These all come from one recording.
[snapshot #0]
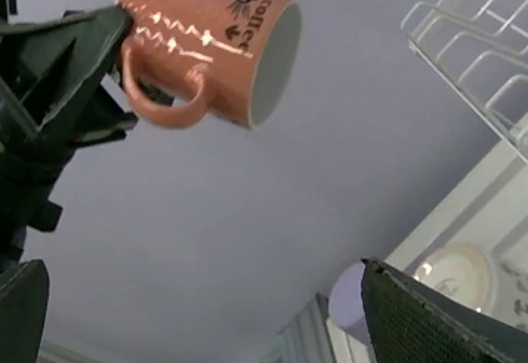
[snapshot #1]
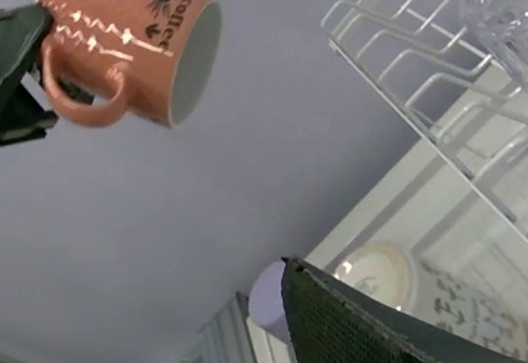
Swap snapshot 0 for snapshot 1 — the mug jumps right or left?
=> Left
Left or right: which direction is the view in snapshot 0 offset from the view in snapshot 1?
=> Left
